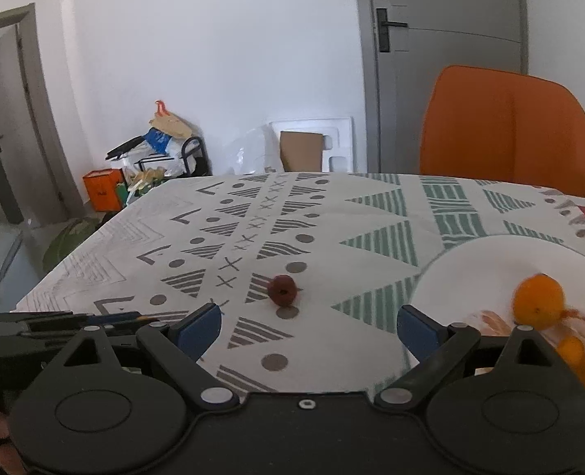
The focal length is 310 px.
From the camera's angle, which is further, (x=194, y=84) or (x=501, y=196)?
(x=194, y=84)

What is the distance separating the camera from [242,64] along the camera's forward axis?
4.881 feet

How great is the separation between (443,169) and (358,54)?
1.10m

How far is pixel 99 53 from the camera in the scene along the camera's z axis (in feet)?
5.26

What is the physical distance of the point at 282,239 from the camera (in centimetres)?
31.4

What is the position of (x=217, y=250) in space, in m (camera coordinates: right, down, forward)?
(-0.079, 0.013, 0.315)

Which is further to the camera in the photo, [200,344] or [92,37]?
[92,37]

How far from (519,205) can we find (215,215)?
1.293 feet

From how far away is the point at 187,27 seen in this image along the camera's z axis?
141.2 centimetres

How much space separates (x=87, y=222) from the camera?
216.3 centimetres

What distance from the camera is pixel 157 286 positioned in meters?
0.28

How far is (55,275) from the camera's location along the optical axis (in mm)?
323

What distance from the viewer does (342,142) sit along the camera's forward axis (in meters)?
1.57

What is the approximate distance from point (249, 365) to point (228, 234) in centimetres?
17.4

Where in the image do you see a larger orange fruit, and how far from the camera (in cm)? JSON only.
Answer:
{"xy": [538, 301], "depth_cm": 15.7}

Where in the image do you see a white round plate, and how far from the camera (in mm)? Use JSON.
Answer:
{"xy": [482, 267], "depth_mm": 207}

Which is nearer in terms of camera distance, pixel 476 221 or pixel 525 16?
pixel 476 221

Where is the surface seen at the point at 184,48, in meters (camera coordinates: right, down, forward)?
(-0.661, -1.121, 1.495)

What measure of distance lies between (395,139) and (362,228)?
53.62 inches
